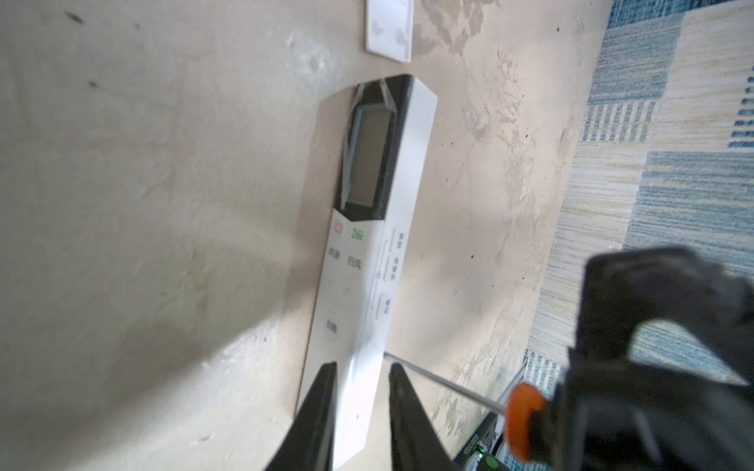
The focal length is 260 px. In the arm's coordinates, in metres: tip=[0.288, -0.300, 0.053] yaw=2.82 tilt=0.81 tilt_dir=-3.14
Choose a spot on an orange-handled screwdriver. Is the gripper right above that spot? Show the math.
Orange-handled screwdriver: at (524, 420)
Where the gripper would land: (300, 332)
Offset right in the image: about 0.015 m
Offset up in the image: about 0.009 m (as if seen from straight overhead; perspective puts the point's pixel below the landing spot)
Image right, in the arm's axes = (cos(yaw), sin(yaw)) = (cos(2.82), sin(2.82)) = (-0.949, 0.316)
Image up, in the arm's axes = (-sin(yaw), cos(yaw)) = (-0.316, -0.949)
Move = offset right * image right + offset up * image up = 0.015 * (-0.949, 0.316) + 0.009 * (-0.316, -0.949) = (-0.017, -0.004) m
New position = tip + move = (0.288, -0.300) + (-0.017, -0.004) = (0.271, -0.304) m
Length of the move = sqrt((-0.017)^2 + (-0.004)^2) = 0.017 m
Lined up (within 0.02 m)? 0.017 < 0.02, so yes
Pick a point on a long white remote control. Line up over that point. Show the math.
Long white remote control: at (411, 183)
Where the gripper would land: (300, 332)
Offset right in the image: about 0.036 m
Offset up in the image: about 0.063 m
Image right, in the arm's axes = (cos(yaw), sin(yaw)) = (cos(2.82), sin(2.82)) = (-0.949, 0.316)
Image up, in the arm's axes = (-sin(yaw), cos(yaw)) = (-0.316, -0.949)
Move = offset right * image right + offset up * image up = 0.036 * (-0.949, 0.316) + 0.063 * (-0.316, -0.949) = (-0.054, -0.048) m
New position = tip + move = (0.288, -0.300) + (-0.054, -0.048) = (0.234, -0.348) m
Length of the move = sqrt((-0.054)^2 + (-0.048)^2) = 0.072 m
Already lined up (within 0.02 m)? 0.072 >= 0.02, so no
